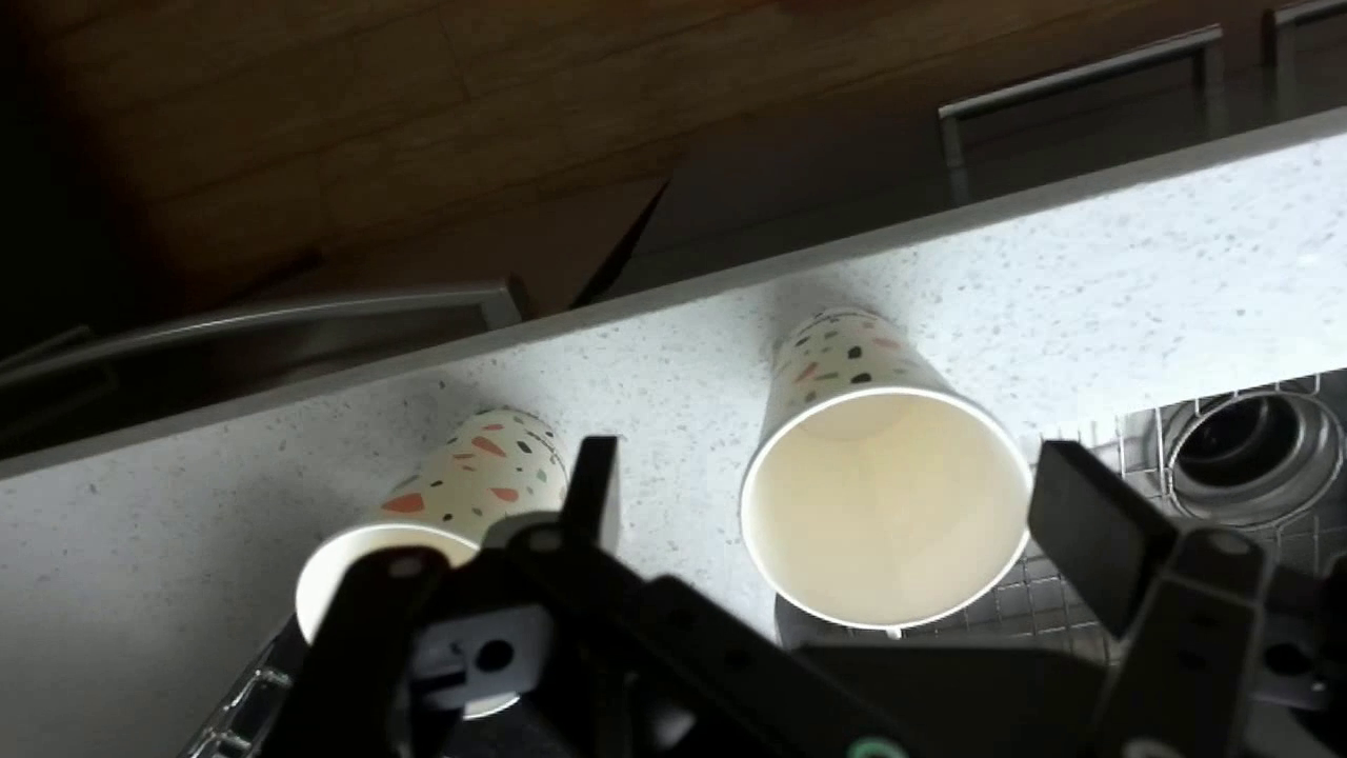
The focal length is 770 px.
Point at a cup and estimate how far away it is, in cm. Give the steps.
Location: (493, 477)
Edges: (296, 587), (557, 439)
Apparent size = √((557 − 296)² + (587 − 439)²) = 300 px
True size ≈ 12.2 cm
Distance from the camera = focal length × true size ÷ apparent size = 770 × 12.2 ÷ 300 = 31.3 cm
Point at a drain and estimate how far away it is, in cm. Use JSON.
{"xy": [1255, 443], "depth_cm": 62.2}
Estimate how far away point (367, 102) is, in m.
1.205
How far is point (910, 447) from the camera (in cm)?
31.4
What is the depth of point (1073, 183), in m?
0.314
